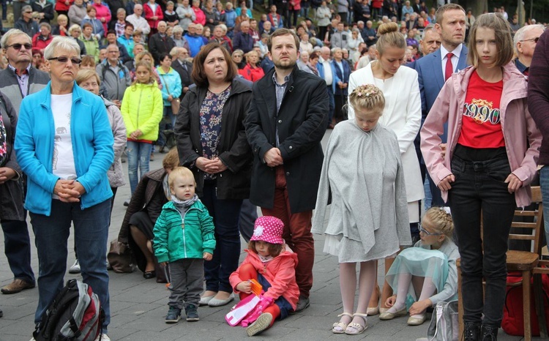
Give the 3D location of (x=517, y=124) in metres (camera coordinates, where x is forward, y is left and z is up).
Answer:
(7.95, -1.43, 0.27)

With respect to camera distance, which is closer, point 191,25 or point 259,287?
point 259,287

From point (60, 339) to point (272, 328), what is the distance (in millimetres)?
1698

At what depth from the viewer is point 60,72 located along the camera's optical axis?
8.96 meters

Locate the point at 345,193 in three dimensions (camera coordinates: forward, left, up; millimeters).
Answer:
(9413, -496, -160)

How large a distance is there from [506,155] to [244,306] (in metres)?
2.80

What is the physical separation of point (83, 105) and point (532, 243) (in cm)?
599

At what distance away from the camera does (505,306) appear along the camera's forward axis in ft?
29.2

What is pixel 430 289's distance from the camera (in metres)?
9.63

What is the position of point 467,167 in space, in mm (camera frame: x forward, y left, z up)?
(8075, -1151, 15)

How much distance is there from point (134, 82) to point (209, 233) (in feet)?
27.8

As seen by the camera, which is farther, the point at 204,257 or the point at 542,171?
the point at 204,257

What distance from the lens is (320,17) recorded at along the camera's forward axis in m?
50.3

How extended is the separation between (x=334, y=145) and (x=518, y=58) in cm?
242

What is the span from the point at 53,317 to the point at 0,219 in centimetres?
220

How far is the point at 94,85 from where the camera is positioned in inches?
501

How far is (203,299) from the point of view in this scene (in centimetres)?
1092

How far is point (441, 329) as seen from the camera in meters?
8.56

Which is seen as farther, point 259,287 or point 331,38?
point 331,38

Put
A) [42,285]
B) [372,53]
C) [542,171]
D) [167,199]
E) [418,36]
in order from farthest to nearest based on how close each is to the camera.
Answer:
[418,36]
[372,53]
[167,199]
[42,285]
[542,171]

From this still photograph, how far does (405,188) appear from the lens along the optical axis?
999 centimetres

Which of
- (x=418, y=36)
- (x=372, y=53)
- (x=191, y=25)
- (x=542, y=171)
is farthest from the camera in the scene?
(x=418, y=36)

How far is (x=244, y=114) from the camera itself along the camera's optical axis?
1093 centimetres
